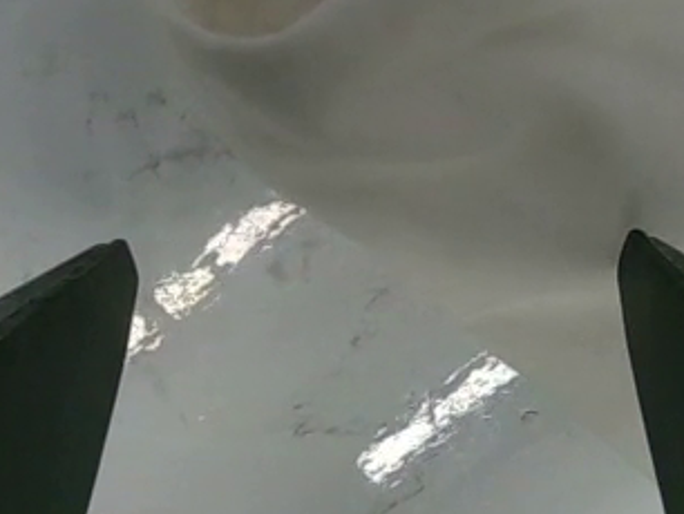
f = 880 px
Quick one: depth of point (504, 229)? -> 16.7cm
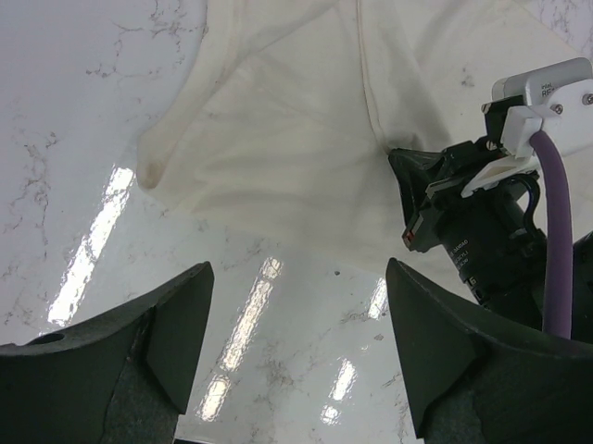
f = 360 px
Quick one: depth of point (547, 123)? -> 16.7cm
